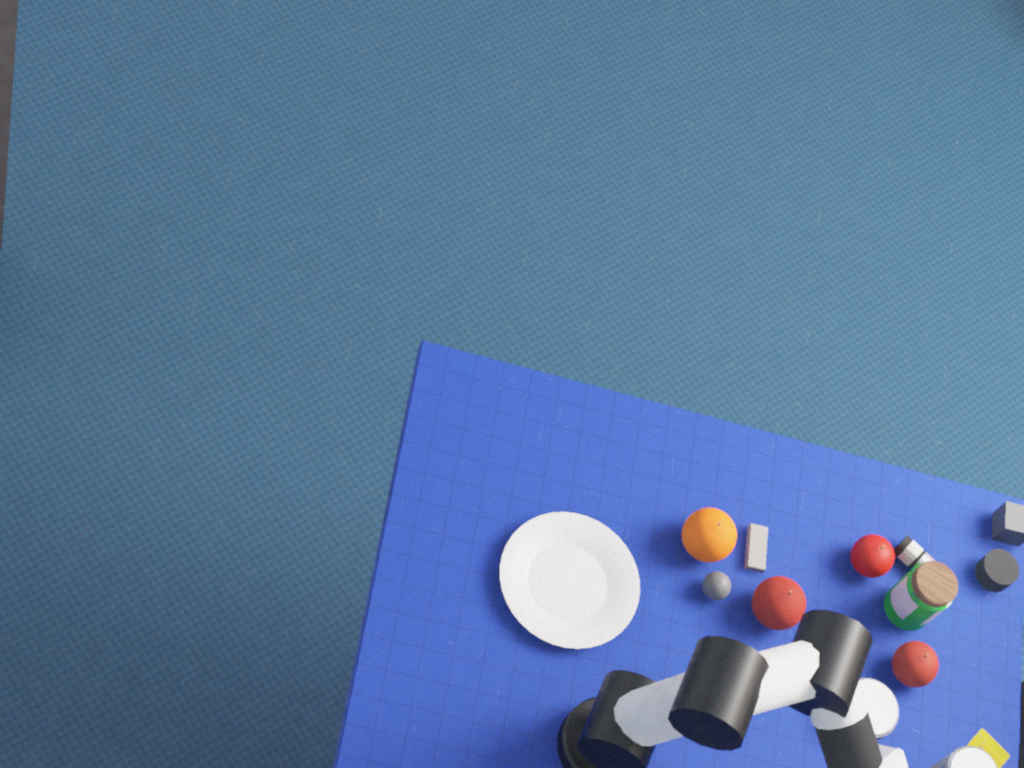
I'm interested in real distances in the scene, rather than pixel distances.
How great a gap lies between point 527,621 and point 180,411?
3.367 feet

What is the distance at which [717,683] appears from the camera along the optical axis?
2.36 meters

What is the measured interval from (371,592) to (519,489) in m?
0.27

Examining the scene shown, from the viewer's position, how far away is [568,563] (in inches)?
109.21

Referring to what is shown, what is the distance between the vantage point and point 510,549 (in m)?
2.75

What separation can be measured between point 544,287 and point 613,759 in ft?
4.63

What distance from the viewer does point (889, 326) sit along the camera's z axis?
13.008 feet

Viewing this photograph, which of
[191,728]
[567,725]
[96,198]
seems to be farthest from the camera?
[96,198]

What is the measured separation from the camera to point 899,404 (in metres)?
3.89

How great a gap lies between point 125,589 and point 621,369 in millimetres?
1010

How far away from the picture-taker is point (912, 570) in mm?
2809

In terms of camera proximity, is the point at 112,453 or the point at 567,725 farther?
the point at 112,453

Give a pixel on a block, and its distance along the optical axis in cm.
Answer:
(756, 548), 284.8 cm

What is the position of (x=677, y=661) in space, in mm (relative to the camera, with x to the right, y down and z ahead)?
(224, 376, 2754)

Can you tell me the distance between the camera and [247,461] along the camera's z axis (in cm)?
349.1

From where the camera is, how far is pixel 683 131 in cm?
405.3

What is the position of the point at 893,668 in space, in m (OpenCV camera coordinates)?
(0.527, 0.393, 2.805)

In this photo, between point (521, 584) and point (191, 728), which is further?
point (191, 728)
